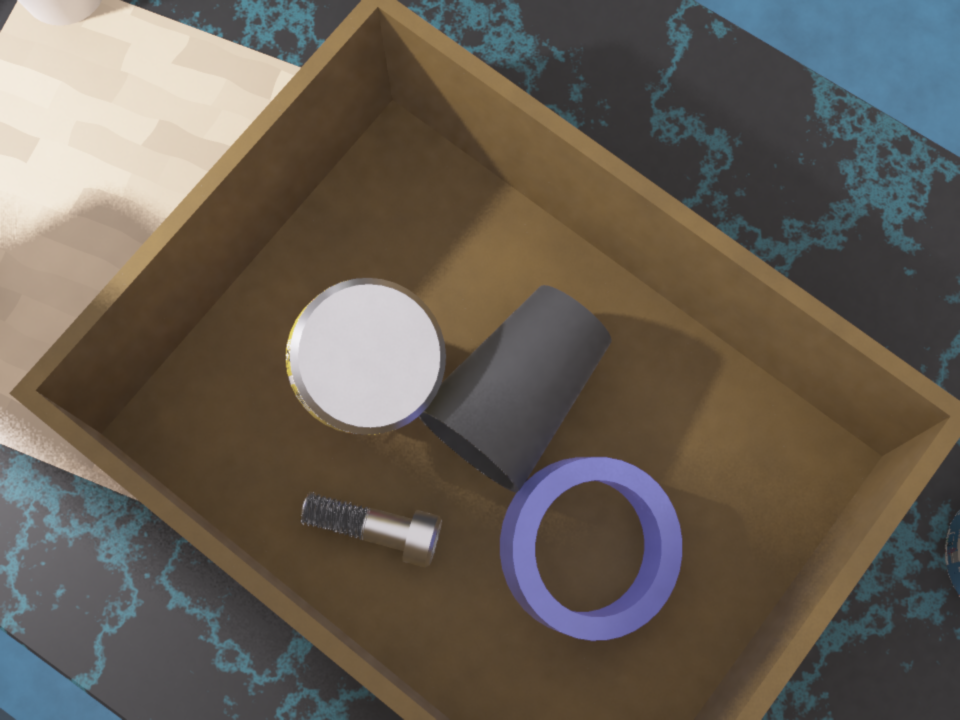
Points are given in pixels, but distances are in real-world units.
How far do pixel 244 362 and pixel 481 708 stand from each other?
0.252 m

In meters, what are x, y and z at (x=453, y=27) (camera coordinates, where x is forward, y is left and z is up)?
(0.849, 0.018, 0.221)

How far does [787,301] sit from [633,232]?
0.107m

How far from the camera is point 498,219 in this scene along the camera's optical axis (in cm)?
80.8

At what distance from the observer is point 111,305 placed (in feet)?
2.210

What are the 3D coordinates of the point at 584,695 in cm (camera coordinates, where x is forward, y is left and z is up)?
(73.6, -6.0, -19.3)

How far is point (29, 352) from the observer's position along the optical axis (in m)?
0.791

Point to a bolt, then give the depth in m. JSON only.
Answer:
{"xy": [376, 526], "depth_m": 0.735}

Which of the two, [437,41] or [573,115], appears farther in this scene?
[573,115]

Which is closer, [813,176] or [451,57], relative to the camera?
[451,57]

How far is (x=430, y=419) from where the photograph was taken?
2.474ft

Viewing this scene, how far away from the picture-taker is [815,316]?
2.197 ft

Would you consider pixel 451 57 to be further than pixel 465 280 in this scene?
No

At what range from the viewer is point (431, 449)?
77.2cm

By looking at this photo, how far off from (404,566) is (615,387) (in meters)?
0.168

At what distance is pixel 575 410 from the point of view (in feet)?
2.551

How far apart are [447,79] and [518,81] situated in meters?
0.114

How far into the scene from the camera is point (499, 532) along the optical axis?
0.759 metres
